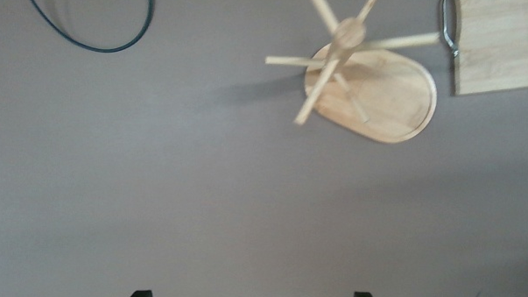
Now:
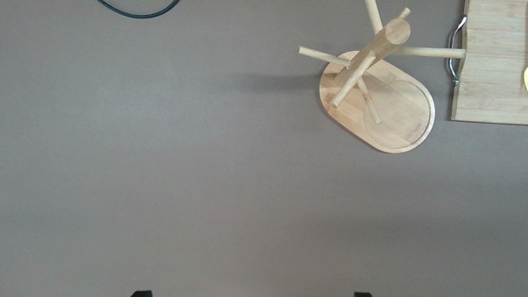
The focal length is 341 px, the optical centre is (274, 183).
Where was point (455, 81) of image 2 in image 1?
[454, 52]
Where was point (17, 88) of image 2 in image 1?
[17, 142]
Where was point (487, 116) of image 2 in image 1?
[497, 85]
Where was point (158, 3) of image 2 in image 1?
[129, 35]
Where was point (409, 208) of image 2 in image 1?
[424, 198]
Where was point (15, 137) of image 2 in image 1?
[24, 188]
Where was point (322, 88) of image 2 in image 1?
[308, 87]
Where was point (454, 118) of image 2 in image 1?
[459, 93]
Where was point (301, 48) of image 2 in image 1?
[268, 58]
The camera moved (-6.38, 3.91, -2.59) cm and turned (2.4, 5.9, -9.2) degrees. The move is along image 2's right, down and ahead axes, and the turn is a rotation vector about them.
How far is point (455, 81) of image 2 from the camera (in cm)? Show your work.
In image 1: (454, 52)
Lens distortion: small
With the camera's turn undone = (454, 52) rotated by (-2.4, -5.9, 9.2) degrees = (425, 100)
Shift in x = 425 − 455 = -30 px
Pixels from centre = 425 − 274 = 151 px
Depth = (focal length × move right − pixels from centre × move ahead) ÷ shift = (341 × (-6.38) − 151 × (-2.59)) ÷ (-30) = (-2175.58 − (-391.09)) ÷ (-30) = -1784.49 ÷ (-30) = 59.5 cm
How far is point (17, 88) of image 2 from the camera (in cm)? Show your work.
In image 1: (17, 142)
Lens distortion: small
With the camera's turn undone = (17, 142) rotated by (-2.4, -5.9, 9.2) degrees = (-31, 107)
Shift in x = -31 − 17 = -48 px
Pixels from centre = -31 − 274 = -305 px
Depth = (focal length × move right − pixels from centre × move ahead) ÷ shift = (341 × (-6.38) − (-305) × (-2.59)) ÷ (-48) = (-2175.58 − 789.95) ÷ (-48) = -2965.53 ÷ (-48) = 61.8 cm
